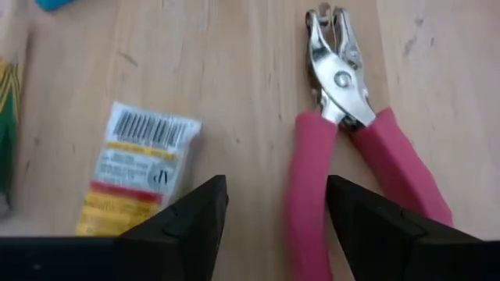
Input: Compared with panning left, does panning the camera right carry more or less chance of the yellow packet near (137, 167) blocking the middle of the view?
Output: less
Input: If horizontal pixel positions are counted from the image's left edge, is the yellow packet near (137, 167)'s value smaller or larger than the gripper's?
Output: smaller
